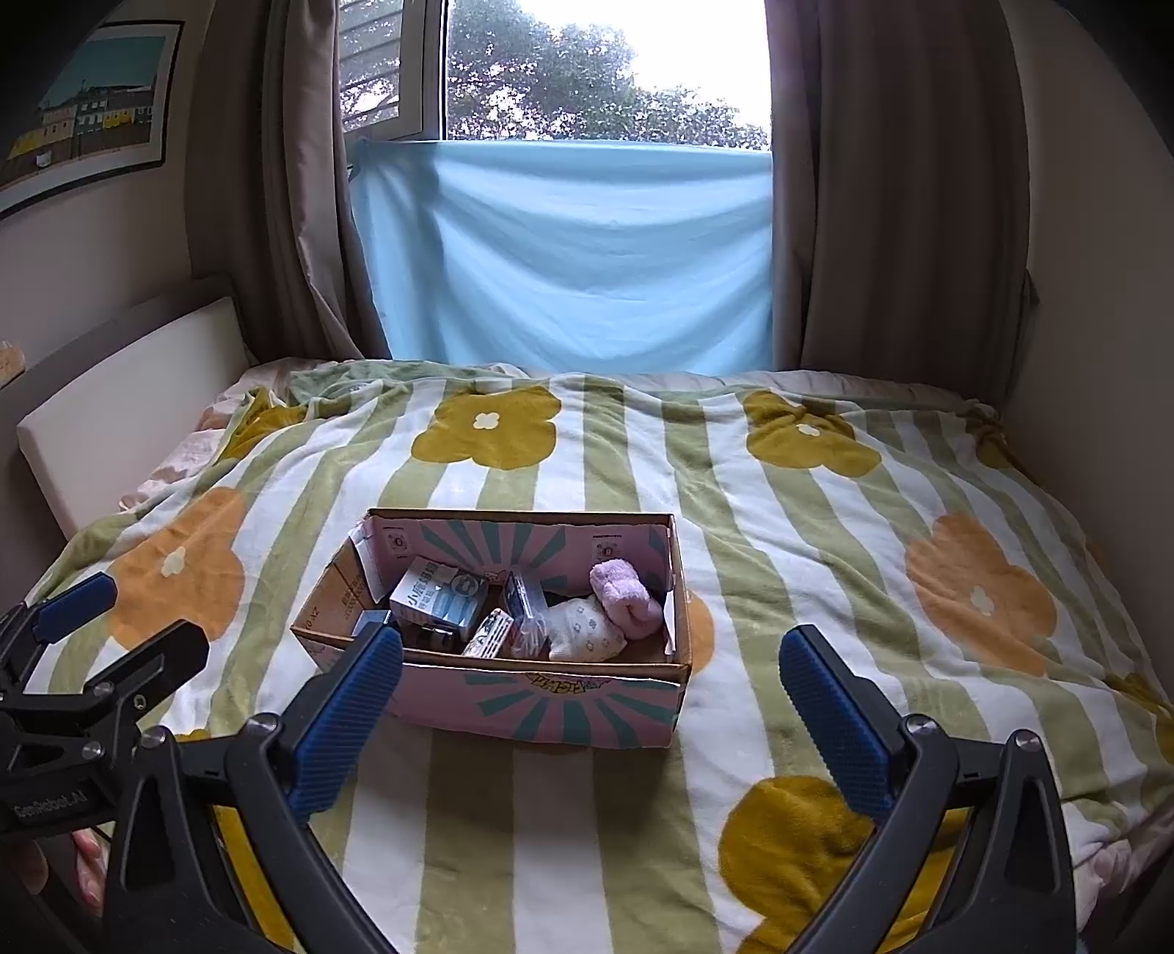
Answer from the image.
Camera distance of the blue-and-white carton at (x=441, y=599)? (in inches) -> around 16.5 inches
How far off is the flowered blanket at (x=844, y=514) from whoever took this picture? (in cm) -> around 54.0 centimetres
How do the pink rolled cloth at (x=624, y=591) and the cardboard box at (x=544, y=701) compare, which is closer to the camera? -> the cardboard box
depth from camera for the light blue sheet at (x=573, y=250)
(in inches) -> around 39.2 inches
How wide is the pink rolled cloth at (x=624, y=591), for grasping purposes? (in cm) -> around 3.9 centimetres
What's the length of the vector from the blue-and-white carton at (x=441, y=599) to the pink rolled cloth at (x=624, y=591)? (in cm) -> around 18.2 centimetres
